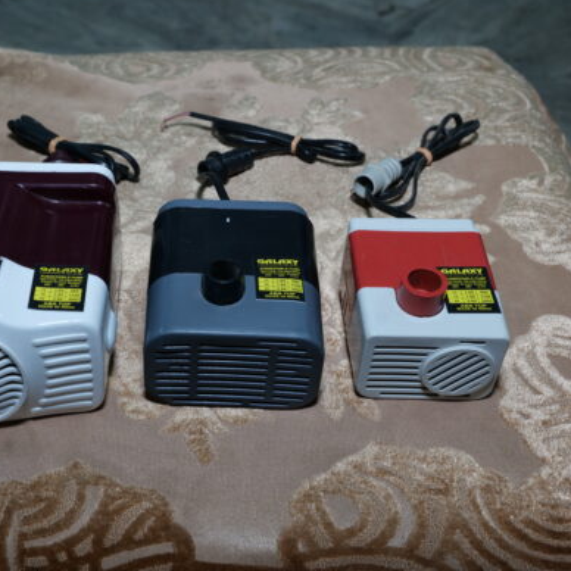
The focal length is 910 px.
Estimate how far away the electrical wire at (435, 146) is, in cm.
56.3
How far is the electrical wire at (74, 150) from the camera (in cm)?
57.4
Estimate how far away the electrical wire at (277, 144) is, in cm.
57.1
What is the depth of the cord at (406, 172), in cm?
56.3
